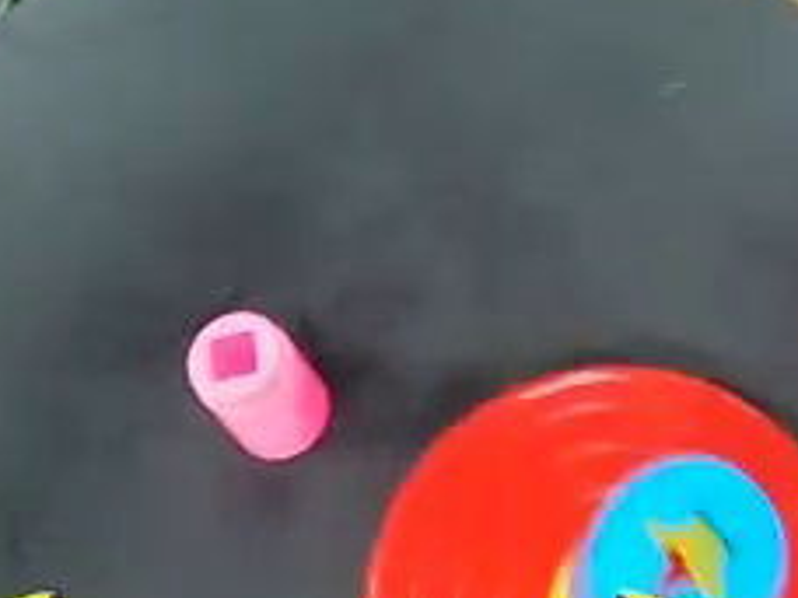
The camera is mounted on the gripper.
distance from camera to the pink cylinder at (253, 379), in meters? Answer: The z-distance from the camera to the pink cylinder at (253, 379) is 0.244 meters.
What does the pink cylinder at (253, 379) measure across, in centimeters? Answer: Width-wise, the pink cylinder at (253, 379) comes in at 3.7 centimeters.
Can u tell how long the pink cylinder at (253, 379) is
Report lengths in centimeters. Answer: Along its longest axis, the pink cylinder at (253, 379) measures 5.9 centimeters.
